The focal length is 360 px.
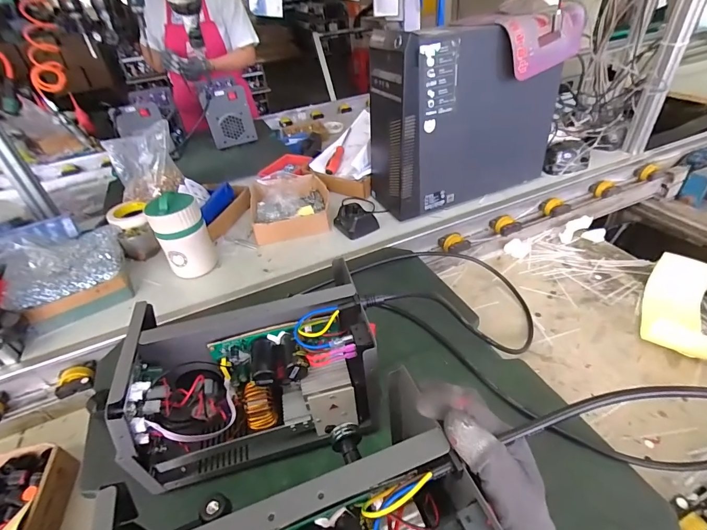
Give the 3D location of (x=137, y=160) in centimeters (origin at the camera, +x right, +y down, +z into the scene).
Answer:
(-54.1, -26.2, 91.3)

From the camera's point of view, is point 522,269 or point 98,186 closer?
point 522,269

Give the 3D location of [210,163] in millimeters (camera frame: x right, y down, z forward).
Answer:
(-571, -404, 1450)

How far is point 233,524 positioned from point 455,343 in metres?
0.404

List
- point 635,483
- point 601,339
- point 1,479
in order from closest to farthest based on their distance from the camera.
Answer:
point 635,483
point 1,479
point 601,339

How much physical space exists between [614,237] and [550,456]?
0.883m

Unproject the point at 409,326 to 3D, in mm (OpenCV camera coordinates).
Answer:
(92, 100, 595)

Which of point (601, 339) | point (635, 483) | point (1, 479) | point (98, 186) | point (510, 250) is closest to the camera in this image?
point (635, 483)

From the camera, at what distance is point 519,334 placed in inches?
25.78

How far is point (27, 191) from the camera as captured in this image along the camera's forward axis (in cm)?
88.2

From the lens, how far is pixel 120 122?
1232 millimetres

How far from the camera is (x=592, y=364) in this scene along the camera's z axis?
0.615 meters

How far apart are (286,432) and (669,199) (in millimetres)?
1204

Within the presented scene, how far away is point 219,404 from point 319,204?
1.936 feet

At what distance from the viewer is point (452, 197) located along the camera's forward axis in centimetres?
88.2

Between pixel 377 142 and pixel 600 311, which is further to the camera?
pixel 377 142

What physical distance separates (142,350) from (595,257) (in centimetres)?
89.2

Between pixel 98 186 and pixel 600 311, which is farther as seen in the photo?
pixel 98 186

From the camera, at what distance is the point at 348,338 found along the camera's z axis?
0.375 metres

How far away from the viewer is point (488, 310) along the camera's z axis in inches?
28.33

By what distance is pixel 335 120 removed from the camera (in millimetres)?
1830

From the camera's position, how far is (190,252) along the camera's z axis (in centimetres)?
73.7

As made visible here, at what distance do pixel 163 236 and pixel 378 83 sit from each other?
1.792 feet
